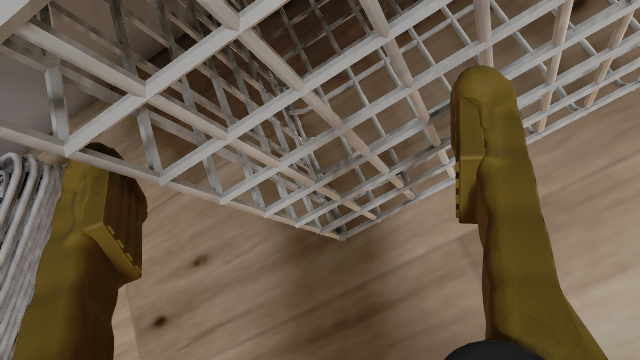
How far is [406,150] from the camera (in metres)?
0.388

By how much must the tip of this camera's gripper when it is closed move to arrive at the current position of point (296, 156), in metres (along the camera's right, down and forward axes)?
(0.002, 0.003, 0.017)

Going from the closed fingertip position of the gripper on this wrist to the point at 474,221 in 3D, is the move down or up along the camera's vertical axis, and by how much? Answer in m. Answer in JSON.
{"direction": "down", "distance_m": 0.022}

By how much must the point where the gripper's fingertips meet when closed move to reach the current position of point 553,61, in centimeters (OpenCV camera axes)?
(10.2, -3.5, 3.1)

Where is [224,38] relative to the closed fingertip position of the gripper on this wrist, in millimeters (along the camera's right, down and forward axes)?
(-11, -19, -43)

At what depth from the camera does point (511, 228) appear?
0.077 metres

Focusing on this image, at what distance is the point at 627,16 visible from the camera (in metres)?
0.156

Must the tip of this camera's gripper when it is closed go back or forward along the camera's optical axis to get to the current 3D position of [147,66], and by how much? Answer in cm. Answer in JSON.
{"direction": "forward", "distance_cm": 2.8}

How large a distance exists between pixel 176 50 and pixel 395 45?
4.59 inches

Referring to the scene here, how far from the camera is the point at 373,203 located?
0.778 ft

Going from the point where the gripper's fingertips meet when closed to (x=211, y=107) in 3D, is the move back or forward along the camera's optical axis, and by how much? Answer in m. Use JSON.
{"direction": "forward", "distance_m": 0.063}

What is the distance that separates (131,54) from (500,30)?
5.04 inches

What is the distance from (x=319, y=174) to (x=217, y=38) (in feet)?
0.739

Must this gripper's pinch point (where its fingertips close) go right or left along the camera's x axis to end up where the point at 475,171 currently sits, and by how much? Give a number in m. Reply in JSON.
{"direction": "right", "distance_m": 0.046}

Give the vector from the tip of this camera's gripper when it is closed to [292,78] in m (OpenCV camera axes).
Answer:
(0.003, -0.015, -0.022)

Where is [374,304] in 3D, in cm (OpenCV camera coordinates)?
(4.7, 10.8, 36.6)

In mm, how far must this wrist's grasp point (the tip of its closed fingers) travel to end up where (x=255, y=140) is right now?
332

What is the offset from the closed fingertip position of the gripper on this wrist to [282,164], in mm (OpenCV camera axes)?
(-3, 6, 19)

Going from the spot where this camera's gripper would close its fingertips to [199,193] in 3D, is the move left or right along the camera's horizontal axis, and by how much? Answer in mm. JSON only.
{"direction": "left", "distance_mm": 33}

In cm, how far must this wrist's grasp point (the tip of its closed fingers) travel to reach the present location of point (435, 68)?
5.4
